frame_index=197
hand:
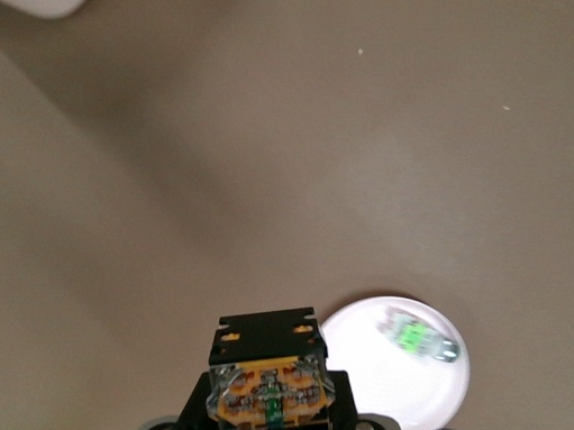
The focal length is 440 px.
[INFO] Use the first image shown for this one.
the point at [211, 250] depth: 0.491 metres
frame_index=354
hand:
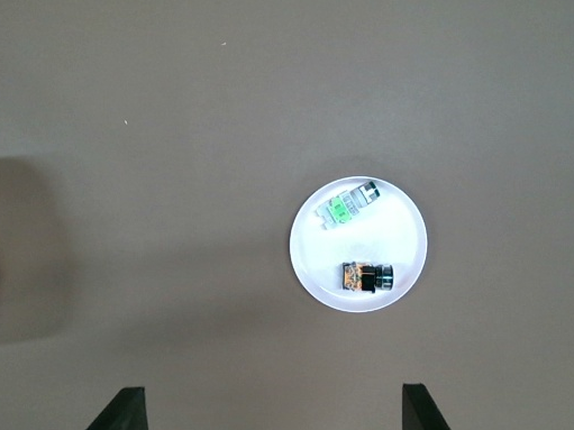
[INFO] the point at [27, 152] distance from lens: 0.605 metres
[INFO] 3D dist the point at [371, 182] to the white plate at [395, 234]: 0.082 metres
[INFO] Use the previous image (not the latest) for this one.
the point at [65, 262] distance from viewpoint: 0.499 metres
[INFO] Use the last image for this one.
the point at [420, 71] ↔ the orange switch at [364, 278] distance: 0.284 metres
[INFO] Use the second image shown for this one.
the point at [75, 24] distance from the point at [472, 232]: 0.600 metres
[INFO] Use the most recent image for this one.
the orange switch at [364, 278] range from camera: 0.568 metres
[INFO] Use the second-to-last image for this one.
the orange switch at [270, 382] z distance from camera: 0.120 metres
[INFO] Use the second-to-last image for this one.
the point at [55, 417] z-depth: 0.520 metres
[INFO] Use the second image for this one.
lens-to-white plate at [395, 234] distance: 0.589 metres
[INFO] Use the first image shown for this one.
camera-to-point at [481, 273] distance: 0.481 metres
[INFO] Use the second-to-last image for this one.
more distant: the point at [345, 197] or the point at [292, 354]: the point at [345, 197]
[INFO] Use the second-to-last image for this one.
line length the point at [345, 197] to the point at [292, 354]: 0.365 metres
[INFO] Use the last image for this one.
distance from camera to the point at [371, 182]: 0.566 metres
